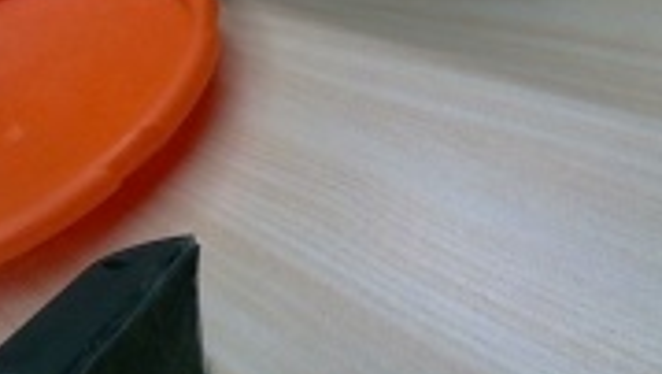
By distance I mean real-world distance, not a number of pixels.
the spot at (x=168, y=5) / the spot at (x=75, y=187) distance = 3.5 in
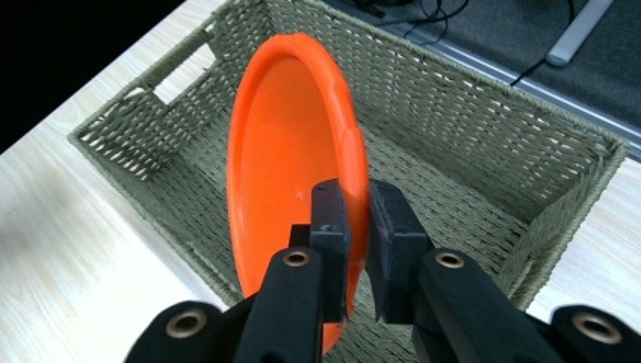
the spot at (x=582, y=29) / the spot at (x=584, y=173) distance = 48.3 in
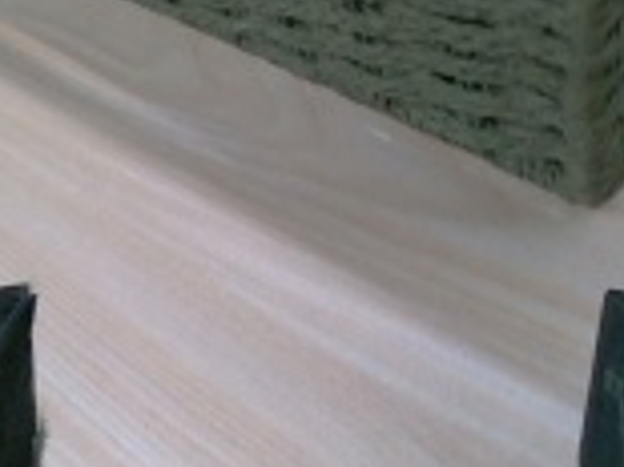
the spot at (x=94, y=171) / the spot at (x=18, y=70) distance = 2.3 in
